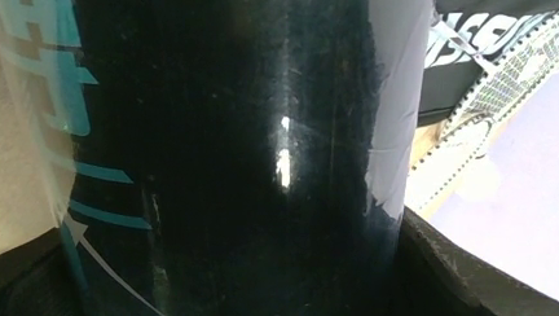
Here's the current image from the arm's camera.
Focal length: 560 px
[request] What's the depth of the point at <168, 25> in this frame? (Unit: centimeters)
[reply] 6.3 cm
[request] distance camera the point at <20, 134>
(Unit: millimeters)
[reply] 179 mm
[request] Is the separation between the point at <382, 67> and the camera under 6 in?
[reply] yes
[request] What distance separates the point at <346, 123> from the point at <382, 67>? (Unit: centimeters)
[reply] 1.0 cm
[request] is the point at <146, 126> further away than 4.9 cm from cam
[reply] yes
